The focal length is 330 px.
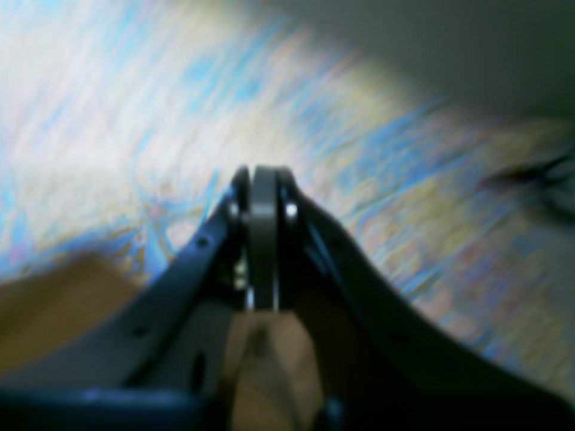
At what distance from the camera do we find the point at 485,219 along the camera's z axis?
37.6 cm

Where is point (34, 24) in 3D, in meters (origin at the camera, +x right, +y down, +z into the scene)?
(-0.245, -0.185, 0.300)

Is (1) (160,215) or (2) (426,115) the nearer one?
(1) (160,215)

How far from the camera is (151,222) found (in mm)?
255

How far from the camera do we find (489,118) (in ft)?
1.524

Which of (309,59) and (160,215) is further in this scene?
(309,59)

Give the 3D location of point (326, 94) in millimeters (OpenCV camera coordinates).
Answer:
(44, -141, 384)

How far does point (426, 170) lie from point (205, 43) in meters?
0.286

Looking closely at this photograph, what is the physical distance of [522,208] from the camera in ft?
1.325

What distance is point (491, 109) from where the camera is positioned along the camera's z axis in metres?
0.476

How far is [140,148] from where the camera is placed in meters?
0.280

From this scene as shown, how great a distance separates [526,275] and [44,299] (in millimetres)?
441

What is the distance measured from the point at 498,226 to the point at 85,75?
1.483 ft

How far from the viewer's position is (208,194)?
281mm

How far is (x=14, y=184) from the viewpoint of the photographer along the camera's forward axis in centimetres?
23.4

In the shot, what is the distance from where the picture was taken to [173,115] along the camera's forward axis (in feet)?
1.002

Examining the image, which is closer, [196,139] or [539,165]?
[196,139]

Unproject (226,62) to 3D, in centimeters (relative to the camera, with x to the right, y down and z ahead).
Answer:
(-6.8, -16.8, 35.8)

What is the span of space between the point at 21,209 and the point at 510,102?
0.603 meters

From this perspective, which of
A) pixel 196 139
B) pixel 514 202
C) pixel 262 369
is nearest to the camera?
pixel 262 369

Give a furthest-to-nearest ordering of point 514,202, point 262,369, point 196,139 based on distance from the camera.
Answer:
point 514,202 > point 196,139 > point 262,369

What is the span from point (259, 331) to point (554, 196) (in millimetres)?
420

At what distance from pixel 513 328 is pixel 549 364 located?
0.145ft
